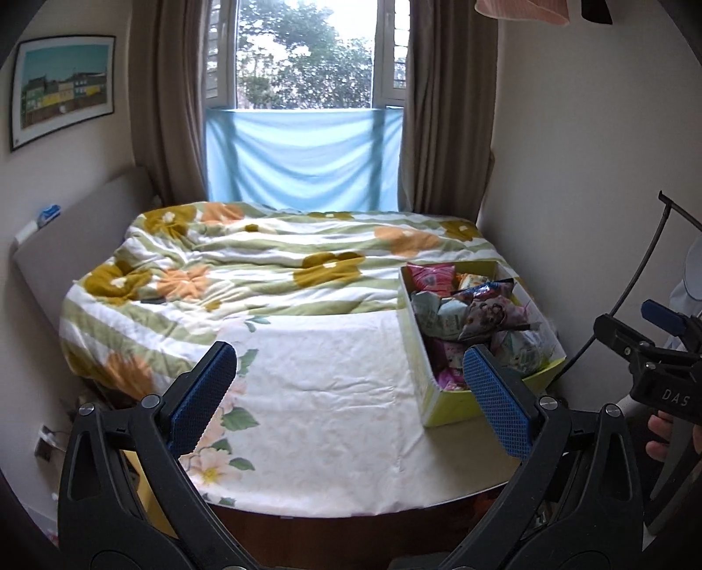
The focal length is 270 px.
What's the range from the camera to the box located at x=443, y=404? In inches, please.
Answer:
13.0 inches
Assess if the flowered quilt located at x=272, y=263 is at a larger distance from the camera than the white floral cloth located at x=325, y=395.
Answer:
yes
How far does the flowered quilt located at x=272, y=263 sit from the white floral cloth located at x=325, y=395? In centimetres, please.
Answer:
75.1 centimetres
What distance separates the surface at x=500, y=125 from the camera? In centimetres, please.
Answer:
121.5 centimetres
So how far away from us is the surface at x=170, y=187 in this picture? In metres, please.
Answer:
1.382 metres
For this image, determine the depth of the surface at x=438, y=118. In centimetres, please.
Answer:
130.8 centimetres
